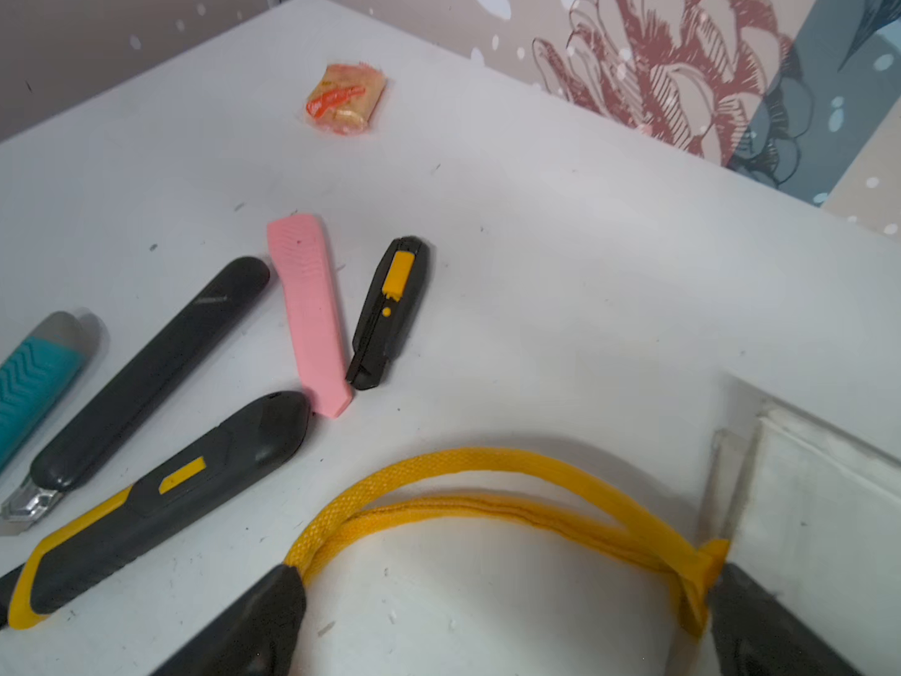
1. If you crop this photo a little at a time from the bottom edge, which of the yellow handle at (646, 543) or the orange snack packet at (341, 105) gets cut off first?
the yellow handle
2. If the orange snack packet at (341, 105) is tapped gently on its left side as the camera sees it, so it shifts a bit, are the yellow handle and the orange snack packet at (341, 105) further apart or closer together afterwards?
closer together
3. If the robot turned its wrist camera as little as possible so that the yellow handle ended up dead centre, would it turn left or right?
right
4. Suppose the yellow handle and the orange snack packet at (341, 105) were shifted, keeping their distances from the camera, so it looked straight through both. Which would be at the back, the orange snack packet at (341, 105) or the yellow handle?
the orange snack packet
